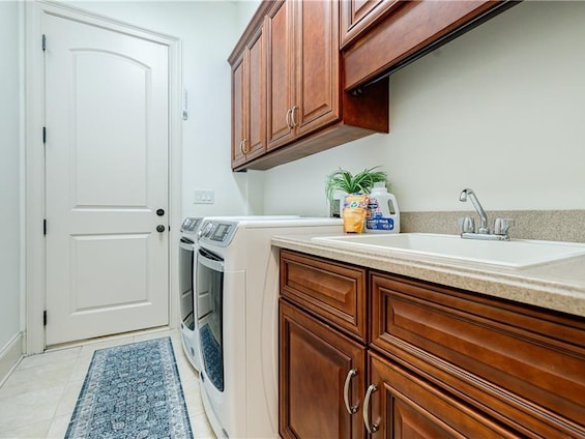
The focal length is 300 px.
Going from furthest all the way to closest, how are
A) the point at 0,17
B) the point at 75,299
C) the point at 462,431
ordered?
1. the point at 75,299
2. the point at 0,17
3. the point at 462,431

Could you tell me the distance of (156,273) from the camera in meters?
2.43

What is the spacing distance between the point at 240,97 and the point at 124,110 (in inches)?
35.1

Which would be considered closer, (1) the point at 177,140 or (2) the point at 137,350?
(2) the point at 137,350

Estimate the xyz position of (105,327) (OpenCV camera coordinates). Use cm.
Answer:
(-139, 80, 227)

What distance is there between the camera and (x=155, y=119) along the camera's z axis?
7.95 feet

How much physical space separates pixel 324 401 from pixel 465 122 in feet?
3.44

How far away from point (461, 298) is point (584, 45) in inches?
32.6

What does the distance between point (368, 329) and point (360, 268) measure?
144 mm

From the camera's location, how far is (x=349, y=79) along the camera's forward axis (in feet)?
3.89

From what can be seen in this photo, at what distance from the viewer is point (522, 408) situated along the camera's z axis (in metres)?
0.44

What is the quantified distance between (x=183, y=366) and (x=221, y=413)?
80cm

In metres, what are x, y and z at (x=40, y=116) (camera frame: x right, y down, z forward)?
(-1.71, -0.70, 2.08)

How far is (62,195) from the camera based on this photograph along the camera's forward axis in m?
2.16

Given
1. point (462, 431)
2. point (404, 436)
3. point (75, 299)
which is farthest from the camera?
point (75, 299)

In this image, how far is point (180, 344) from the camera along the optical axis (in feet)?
7.12

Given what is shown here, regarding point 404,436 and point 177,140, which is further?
point 177,140

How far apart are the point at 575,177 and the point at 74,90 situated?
2828 millimetres

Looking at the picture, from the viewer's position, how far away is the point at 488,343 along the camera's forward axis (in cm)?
48

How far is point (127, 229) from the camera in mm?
2338

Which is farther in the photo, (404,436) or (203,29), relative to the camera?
(203,29)

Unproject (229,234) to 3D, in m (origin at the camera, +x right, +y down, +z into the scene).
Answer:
(-0.23, 0.06, 1.13)

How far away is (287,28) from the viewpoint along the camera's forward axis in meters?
1.56
